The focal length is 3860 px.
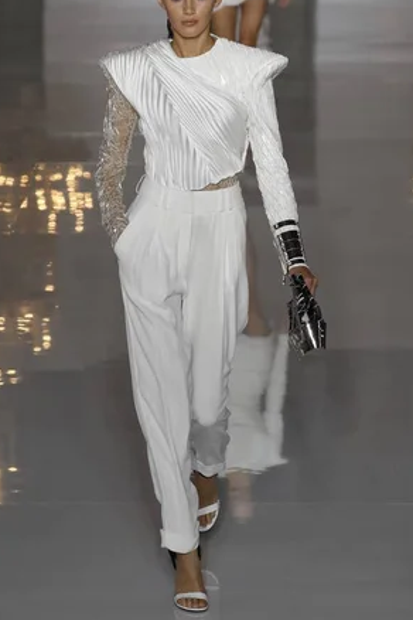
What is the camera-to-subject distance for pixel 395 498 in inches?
431

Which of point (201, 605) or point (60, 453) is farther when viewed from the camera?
point (60, 453)

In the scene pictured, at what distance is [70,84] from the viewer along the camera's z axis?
22200mm

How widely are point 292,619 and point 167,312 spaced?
816mm

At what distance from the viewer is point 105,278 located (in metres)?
15.3

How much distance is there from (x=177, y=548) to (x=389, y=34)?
1571 cm

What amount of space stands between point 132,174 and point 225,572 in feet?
27.2

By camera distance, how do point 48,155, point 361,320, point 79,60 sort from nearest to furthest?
point 361,320 → point 48,155 → point 79,60

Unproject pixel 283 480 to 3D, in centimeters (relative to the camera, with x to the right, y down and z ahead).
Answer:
(22, 50, 1123)

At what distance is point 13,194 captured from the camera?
17.7m

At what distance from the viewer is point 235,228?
30.7 feet

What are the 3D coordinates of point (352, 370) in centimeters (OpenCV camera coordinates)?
(50, 21, 1327)

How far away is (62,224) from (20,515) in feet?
20.3

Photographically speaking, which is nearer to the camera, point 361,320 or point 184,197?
point 184,197

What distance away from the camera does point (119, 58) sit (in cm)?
921

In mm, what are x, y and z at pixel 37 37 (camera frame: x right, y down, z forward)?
(-1090, -1757, 24902)

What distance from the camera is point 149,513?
10.8m

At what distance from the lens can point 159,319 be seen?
9320 millimetres

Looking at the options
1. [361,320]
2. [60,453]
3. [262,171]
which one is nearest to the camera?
[262,171]

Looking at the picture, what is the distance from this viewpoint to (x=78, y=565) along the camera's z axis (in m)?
10.1

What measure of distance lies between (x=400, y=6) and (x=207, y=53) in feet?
57.2

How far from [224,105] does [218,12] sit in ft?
34.6

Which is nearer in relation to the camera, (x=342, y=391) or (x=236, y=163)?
(x=236, y=163)
